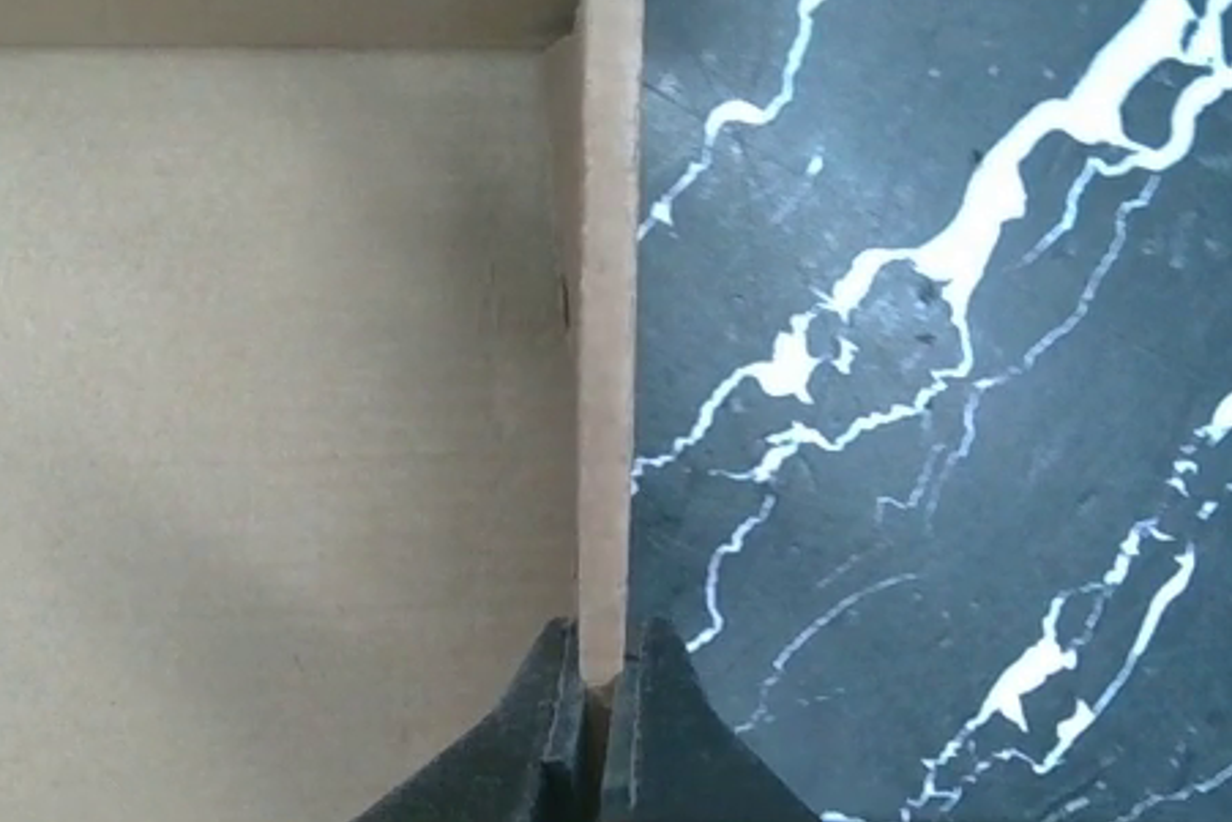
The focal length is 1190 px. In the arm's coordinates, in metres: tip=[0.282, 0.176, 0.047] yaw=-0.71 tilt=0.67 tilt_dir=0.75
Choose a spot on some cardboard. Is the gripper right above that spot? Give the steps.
Cardboard: at (77, 157)
Spot straight below the gripper: (598, 578)
Error right in the image: about -0.068 m
Error up in the image: about 0.060 m
Image right, in the arm's axes = (cos(yaw), sin(yaw)) = (cos(-0.71), sin(-0.71)) = (0.758, -0.652)
Image up, in the arm's axes = (-sin(yaw), cos(yaw)) = (0.652, 0.758)
Move = error right * image right + error up * image up = -0.068 * (0.758, -0.652) + 0.060 * (0.652, 0.758) = (-0.012, 0.090) m
Goal = tip + move = (0.282, 0.176) + (-0.012, 0.090) = (0.270, 0.266) m
Distance to move = sqrt((-0.012)^2 + 0.090^2) = 0.091 m
Lined up (within 0.02 m)? 0.091 >= 0.02, so no
